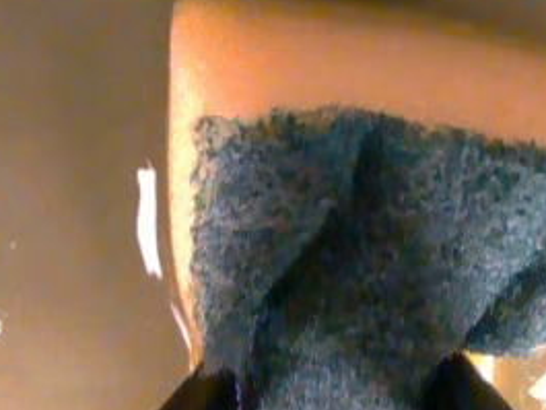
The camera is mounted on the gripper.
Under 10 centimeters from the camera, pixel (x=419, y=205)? yes
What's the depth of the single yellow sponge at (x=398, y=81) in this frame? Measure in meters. 0.066 meters
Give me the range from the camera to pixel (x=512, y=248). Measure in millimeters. 66 millimeters
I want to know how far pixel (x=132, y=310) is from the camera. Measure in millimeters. 101 millimeters
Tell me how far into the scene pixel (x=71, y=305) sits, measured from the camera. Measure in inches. 4.0 inches
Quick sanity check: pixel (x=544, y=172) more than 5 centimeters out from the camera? yes
